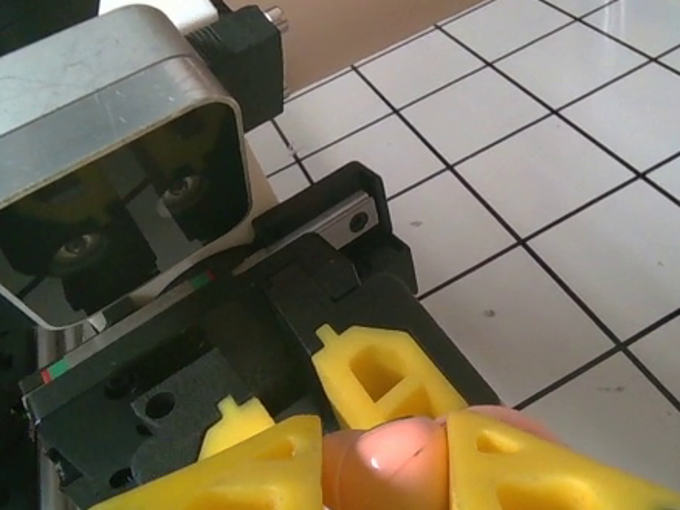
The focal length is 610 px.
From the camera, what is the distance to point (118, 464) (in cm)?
12.5

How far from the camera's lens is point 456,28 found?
2.020 ft

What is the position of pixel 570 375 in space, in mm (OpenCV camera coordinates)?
(131, 68, 343)

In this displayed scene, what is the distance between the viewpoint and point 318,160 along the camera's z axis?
53.9cm

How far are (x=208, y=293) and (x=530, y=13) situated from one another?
1.858 feet

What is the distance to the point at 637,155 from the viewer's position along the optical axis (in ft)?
1.412

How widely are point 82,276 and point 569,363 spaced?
1.008ft

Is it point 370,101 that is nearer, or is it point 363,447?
point 363,447

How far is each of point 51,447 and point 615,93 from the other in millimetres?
483

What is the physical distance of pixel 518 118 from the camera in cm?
49.6

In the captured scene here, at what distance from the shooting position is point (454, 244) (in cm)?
43.0

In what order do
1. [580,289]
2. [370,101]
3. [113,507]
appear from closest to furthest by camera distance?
[113,507] → [580,289] → [370,101]

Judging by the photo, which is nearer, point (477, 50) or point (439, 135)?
point (439, 135)

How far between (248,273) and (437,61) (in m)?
0.501

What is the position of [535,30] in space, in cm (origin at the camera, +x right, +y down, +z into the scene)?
(19.0, -21.8, 57.4)

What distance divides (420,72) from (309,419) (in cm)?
54.0

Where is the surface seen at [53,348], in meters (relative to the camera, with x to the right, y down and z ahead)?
(-0.221, 0.071, 0.488)

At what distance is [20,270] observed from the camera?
8.9cm

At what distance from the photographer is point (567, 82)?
507 millimetres

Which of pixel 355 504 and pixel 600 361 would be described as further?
pixel 600 361

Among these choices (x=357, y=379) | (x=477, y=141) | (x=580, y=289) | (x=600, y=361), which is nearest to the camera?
(x=357, y=379)

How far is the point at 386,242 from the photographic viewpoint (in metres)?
0.166

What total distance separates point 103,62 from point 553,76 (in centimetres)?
50.3
